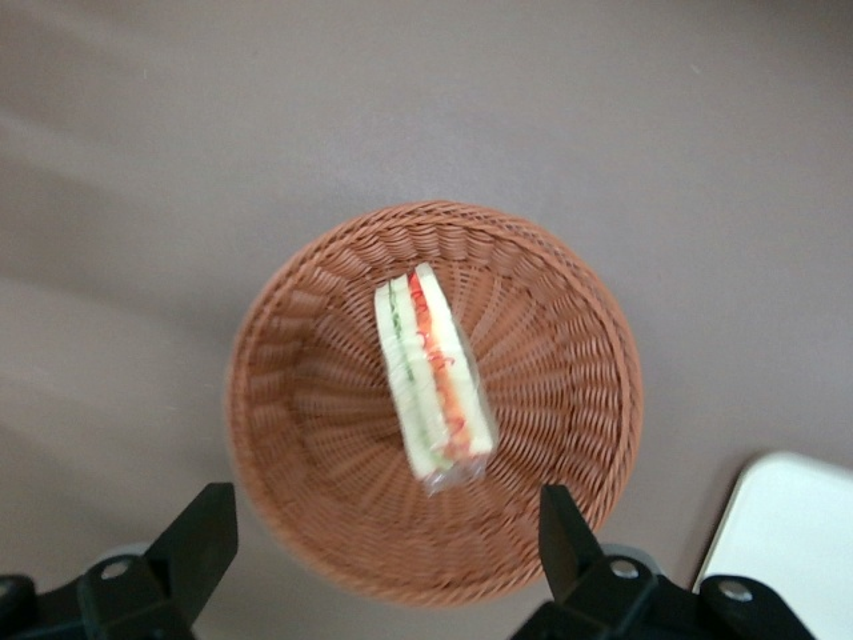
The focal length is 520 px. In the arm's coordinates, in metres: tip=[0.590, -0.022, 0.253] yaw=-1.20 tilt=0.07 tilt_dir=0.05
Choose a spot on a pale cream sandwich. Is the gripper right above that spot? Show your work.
Pale cream sandwich: at (429, 376)
Going straight down, the gripper lands at: (402, 390)
Gap right in the image ≈ 0.016 m
Gap up in the image ≈ 0.009 m
Image right, in the arm's axes = (cos(yaw), sin(yaw)) = (cos(-1.20), sin(-1.20)) = (0.362, -0.932)
Image up, in the arm's axes = (-sin(yaw), cos(yaw)) = (0.932, 0.362)
Move = gap right × image right + gap up × image up = 0.016 × (0.362, -0.932) + 0.009 × (0.932, 0.362) = (0.014, -0.012) m
Target = tip + move = (0.590, -0.022) + (0.014, -0.012) = (0.604, -0.034) m
Length of the move = √(0.014² + (-0.012)²) = 0.018 m
Lined up (within 0.02 m)? 0.018 < 0.02, so yes
